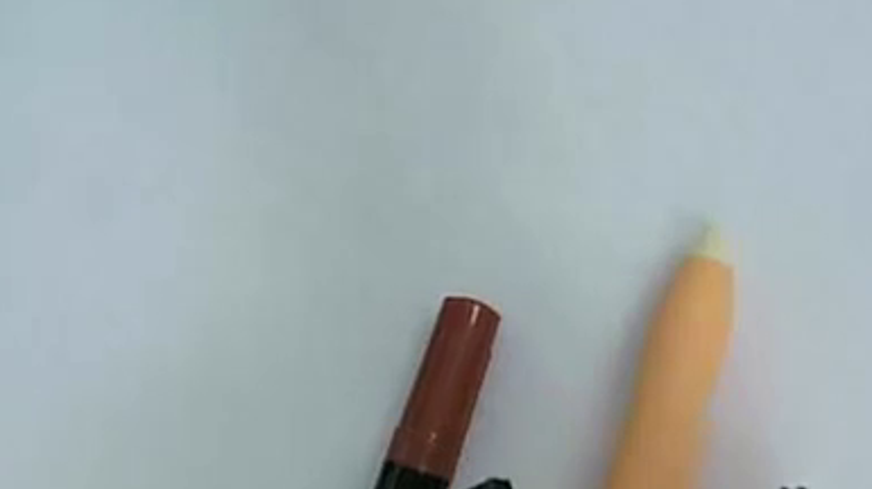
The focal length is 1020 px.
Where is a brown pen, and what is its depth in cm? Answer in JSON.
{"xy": [436, 390], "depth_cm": 15.6}
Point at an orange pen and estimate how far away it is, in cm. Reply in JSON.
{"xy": [660, 417], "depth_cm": 15.0}
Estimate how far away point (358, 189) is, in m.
0.175
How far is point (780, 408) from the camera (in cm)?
15.1
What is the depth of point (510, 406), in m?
0.161
